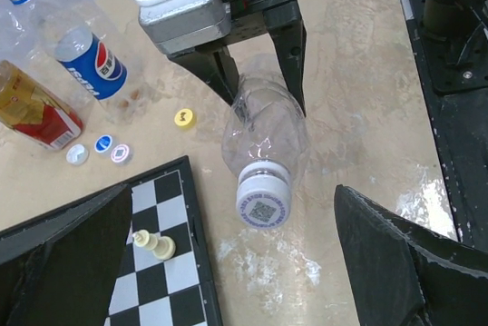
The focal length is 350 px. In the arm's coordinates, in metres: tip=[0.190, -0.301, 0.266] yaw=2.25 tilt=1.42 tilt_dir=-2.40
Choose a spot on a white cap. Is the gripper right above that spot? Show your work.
White cap: at (265, 196)
Going straight down, the gripper lands at: (324, 291)
Gap right in the picture ≈ 0.003 m
Gap up in the picture ≈ 0.015 m
Picture right, in the arm's axes = (cos(yaw), sin(yaw)) = (cos(2.25), sin(2.25)) = (-0.628, 0.778)
Picture up, in the arm's axes = (-sin(yaw), cos(yaw)) = (-0.778, -0.628)
Move = gap right * picture right + gap up * picture up = 0.003 * (-0.628, 0.778) + 0.015 * (-0.778, -0.628) = (-0.014, -0.007) m
Goal = tip + move = (0.190, -0.301) + (-0.014, -0.007) = (0.176, -0.308) m
Length of the move = sqrt((-0.014)^2 + (-0.007)^2) = 0.016 m
Lined up (within 0.02 m)? 0.016 < 0.02, so yes
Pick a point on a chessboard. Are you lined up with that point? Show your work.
Chessboard: at (164, 308)
Going straight down, the gripper lands at: (324, 291)
Gap right in the picture ≈ -0.162 m
Gap up in the picture ≈ -0.012 m
Picture right, in the arm's axes = (cos(yaw), sin(yaw)) = (cos(2.25), sin(2.25)) = (-0.628, 0.778)
Picture up, in the arm's axes = (-sin(yaw), cos(yaw)) = (-0.778, -0.628)
Move = gap right * picture right + gap up * picture up = -0.162 * (-0.628, 0.778) + (-0.012) * (-0.778, -0.628) = (0.111, -0.119) m
Goal = tip + move = (0.190, -0.301) + (0.111, -0.119) = (0.301, -0.420) m
Length of the move = sqrt(0.111^2 + (-0.119)^2) = 0.163 m
Lined up (within 0.02 m)? 0.163 >= 0.02, so no
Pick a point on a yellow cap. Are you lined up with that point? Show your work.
Yellow cap: at (184, 117)
Going straight down, the gripper lands at: (324, 291)
Gap right in the picture ≈ -0.167 m
Gap up in the picture ≈ 0.234 m
Picture right, in the arm's axes = (cos(yaw), sin(yaw)) = (cos(2.25), sin(2.25)) = (-0.628, 0.778)
Picture up, in the arm's axes = (-sin(yaw), cos(yaw)) = (-0.778, -0.628)
Move = gap right * picture right + gap up * picture up = -0.167 * (-0.628, 0.778) + 0.234 * (-0.778, -0.628) = (-0.077, -0.277) m
Goal = tip + move = (0.190, -0.301) + (-0.077, -0.277) = (0.113, -0.578) m
Length of the move = sqrt((-0.077)^2 + (-0.277)^2) = 0.288 m
Lined up (within 0.02 m)? 0.288 >= 0.02, so no
